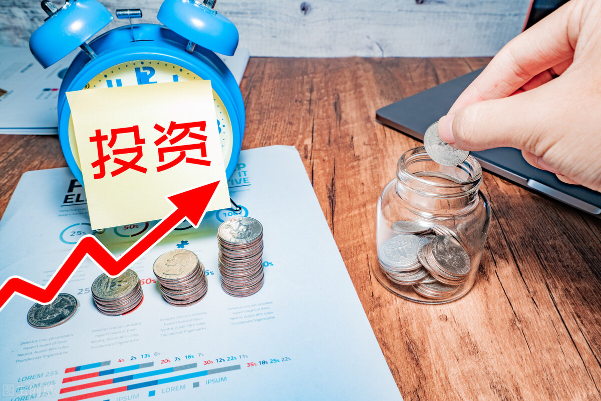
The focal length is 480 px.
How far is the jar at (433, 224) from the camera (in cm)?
26.5
